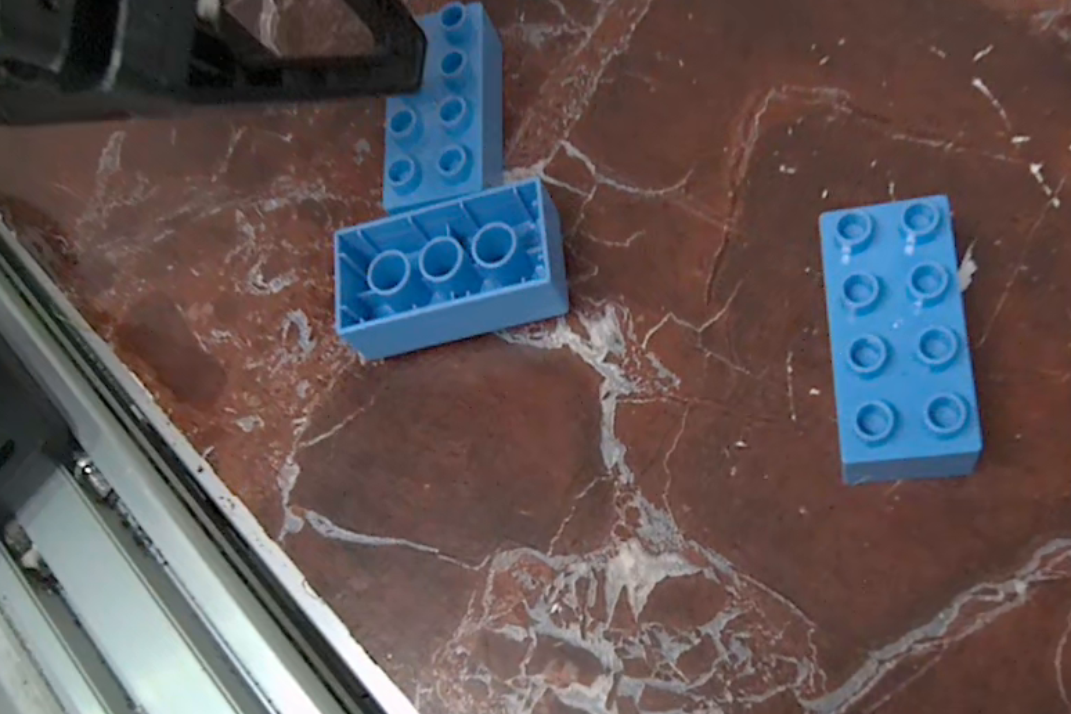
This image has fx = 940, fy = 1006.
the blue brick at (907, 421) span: 6.6 centimetres.
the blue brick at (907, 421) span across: 3.1 centimetres.
